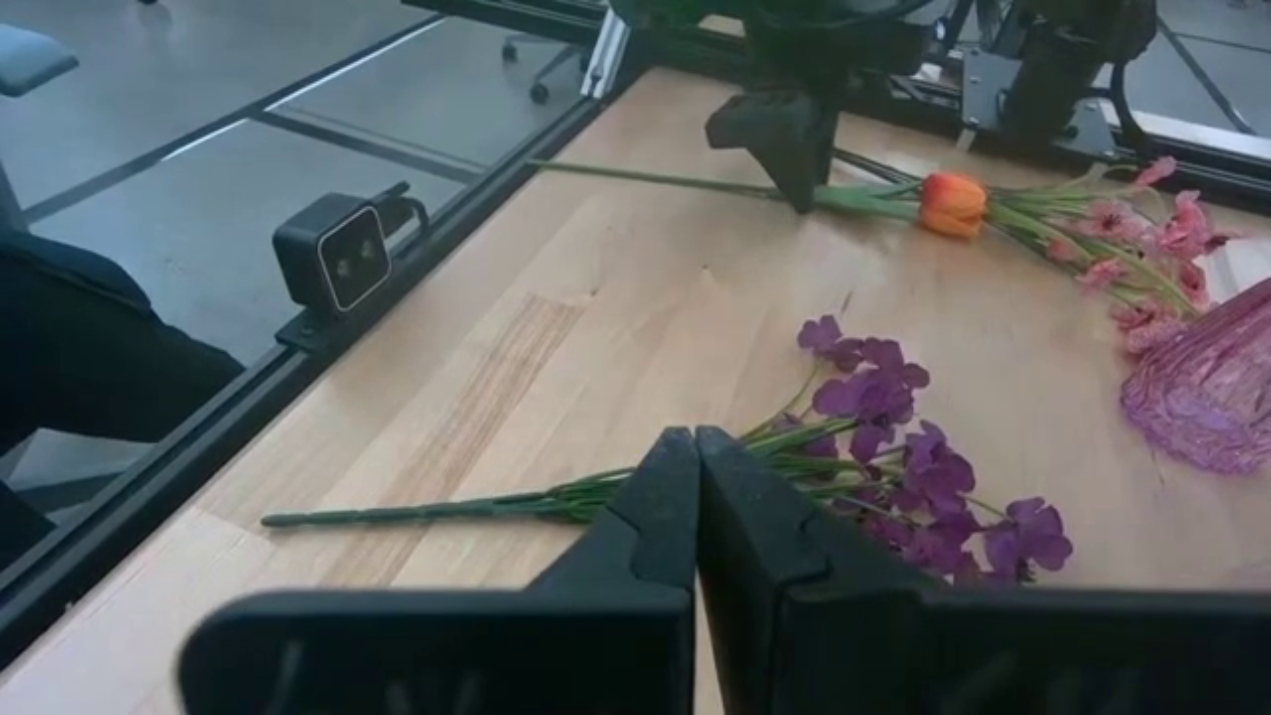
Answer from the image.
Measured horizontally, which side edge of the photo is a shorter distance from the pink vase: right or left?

right

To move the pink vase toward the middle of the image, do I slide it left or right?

left

